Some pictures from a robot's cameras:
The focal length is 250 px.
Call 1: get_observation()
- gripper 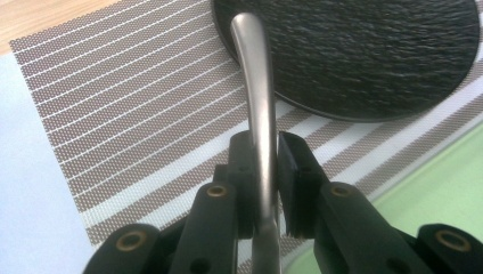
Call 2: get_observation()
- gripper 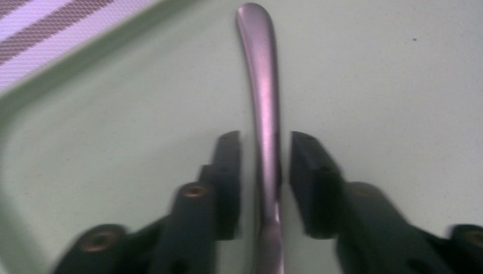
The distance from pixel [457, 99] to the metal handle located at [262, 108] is 11.0 cm.
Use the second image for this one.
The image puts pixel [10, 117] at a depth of 10.4 cm.
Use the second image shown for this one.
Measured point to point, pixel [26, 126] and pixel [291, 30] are 13.3 cm apart.
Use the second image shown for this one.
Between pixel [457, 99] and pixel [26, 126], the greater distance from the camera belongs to pixel [457, 99].
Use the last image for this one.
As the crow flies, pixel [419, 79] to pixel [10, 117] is 19.9 cm.
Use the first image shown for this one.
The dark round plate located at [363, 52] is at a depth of 19.2 cm.
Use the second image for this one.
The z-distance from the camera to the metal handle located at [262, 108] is 12.0 cm.
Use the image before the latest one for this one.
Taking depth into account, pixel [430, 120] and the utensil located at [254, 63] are 16.3 cm apart.
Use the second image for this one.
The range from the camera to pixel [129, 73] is 11.7 cm.
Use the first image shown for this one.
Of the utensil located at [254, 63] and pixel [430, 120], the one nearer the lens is the utensil located at [254, 63].
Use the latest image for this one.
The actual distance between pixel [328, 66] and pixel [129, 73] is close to 10.0 cm.
